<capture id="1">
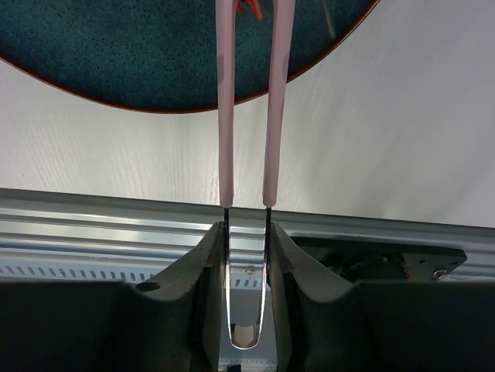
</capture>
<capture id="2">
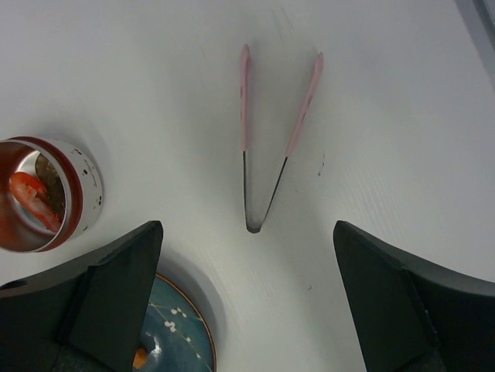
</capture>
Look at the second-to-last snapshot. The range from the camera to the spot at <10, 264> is 32.4 centimetres.
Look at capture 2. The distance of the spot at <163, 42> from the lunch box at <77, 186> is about 16.7 centimetres.
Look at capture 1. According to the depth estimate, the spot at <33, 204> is 25.9 centimetres from the camera.
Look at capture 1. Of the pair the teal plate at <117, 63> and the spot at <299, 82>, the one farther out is the spot at <299, 82>.
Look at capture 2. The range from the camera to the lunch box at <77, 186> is 29.1 centimetres.
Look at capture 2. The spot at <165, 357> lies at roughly 34.1 centimetres from the camera.
